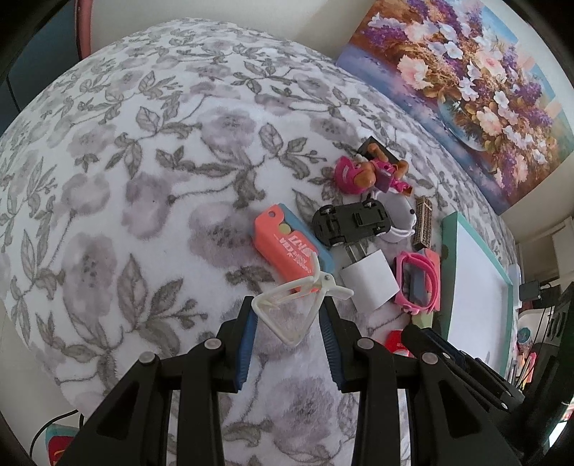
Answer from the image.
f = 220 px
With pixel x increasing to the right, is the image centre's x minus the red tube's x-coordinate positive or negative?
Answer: negative
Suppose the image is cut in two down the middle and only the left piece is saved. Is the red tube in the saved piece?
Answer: no
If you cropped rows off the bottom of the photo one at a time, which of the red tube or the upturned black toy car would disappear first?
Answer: the red tube
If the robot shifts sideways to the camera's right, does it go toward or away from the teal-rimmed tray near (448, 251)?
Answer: toward
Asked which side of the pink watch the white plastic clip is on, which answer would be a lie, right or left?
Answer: right
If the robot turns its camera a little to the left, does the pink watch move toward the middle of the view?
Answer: no
